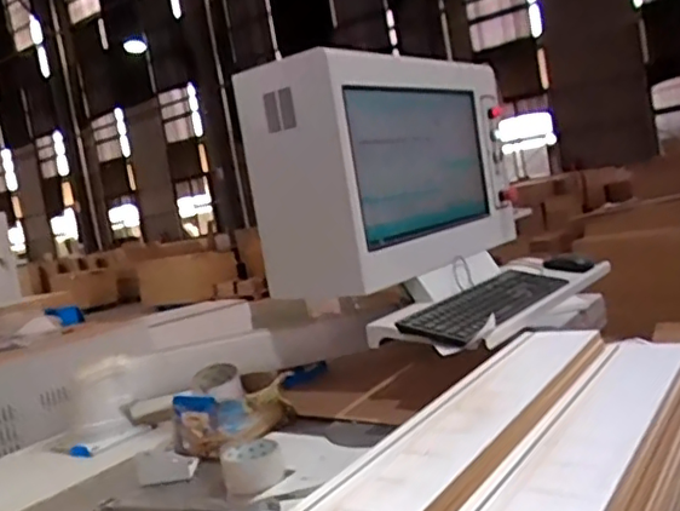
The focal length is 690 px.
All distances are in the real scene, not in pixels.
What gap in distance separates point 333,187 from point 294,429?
0.42m

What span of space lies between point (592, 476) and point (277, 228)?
742 millimetres

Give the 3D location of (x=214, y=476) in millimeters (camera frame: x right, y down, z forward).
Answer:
(-181, 318, 988)

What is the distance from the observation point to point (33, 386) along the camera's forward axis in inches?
100.86

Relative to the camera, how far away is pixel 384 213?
1.15 m

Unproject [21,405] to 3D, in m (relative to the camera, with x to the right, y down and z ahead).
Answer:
(-1.167, 0.547, 2.507)

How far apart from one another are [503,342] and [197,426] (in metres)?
0.49

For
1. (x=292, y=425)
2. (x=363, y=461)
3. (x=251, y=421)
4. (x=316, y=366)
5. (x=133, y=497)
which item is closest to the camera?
(x=363, y=461)

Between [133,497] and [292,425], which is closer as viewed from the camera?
[133,497]

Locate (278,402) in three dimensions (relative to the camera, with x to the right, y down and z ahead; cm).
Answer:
(-10.1, 24.3, 113.1)

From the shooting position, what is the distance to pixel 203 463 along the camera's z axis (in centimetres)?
104.5

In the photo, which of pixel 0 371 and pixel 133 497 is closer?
pixel 133 497

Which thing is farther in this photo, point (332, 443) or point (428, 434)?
point (332, 443)

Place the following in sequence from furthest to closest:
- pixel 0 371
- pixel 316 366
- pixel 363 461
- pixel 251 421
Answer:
pixel 0 371 → pixel 316 366 → pixel 251 421 → pixel 363 461

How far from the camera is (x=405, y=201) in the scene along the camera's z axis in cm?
118.5

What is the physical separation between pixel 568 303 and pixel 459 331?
0.71m

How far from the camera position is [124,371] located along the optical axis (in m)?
1.25

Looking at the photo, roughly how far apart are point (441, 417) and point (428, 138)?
61.0 centimetres

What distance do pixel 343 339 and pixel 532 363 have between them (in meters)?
0.46

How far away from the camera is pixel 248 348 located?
1.30m

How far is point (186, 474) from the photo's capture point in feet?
3.29

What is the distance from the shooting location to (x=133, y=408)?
1274 mm

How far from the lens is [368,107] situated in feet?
3.75
